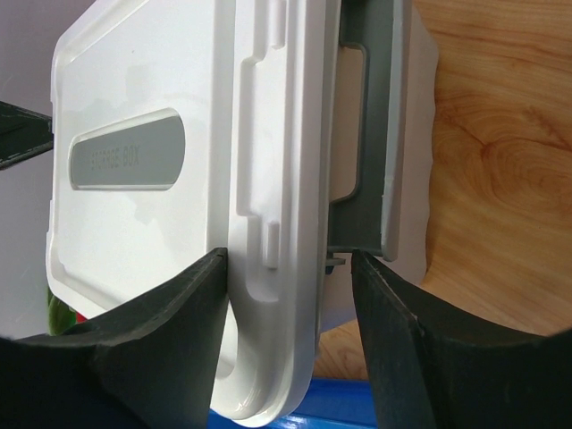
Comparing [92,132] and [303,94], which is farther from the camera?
[92,132]

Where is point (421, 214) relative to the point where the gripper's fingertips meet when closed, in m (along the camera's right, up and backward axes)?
(0.084, 0.017, -0.078)

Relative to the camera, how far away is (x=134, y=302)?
0.093 meters

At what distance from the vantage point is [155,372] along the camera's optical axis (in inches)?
2.92

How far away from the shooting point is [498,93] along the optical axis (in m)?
0.220

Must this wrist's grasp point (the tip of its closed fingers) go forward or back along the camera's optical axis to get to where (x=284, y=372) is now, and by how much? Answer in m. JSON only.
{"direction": "back", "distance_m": 0.022}

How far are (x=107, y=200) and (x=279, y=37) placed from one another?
15.9 centimetres

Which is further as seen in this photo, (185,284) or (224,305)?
(224,305)

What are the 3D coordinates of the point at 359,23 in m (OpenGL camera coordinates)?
(0.028, 0.072, -0.142)

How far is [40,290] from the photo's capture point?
60.4 cm

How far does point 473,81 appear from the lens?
9.10 inches

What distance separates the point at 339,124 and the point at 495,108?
0.446ft

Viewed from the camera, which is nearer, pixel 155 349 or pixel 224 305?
pixel 155 349

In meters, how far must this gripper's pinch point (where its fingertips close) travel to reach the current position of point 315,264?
0.026

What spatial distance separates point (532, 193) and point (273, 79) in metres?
0.163

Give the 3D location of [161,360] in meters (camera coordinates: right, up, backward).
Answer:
(-0.025, -0.029, -0.077)

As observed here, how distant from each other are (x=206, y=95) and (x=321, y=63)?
0.188 ft

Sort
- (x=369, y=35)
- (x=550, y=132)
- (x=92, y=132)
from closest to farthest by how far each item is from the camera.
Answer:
(x=369, y=35) < (x=550, y=132) < (x=92, y=132)

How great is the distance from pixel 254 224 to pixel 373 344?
2.17 inches

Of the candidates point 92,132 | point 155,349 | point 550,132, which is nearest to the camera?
point 155,349

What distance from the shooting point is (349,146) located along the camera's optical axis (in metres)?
0.143

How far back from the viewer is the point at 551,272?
0.650 ft

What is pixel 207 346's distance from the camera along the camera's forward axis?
114 mm

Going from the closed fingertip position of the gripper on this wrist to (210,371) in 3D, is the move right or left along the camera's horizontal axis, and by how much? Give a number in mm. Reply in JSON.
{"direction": "left", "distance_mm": 21}

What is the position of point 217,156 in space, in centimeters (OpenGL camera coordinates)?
(-2.7, 2.3, -15.1)

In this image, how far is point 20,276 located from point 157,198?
0.521 metres

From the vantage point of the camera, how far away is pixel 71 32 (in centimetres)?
28.1
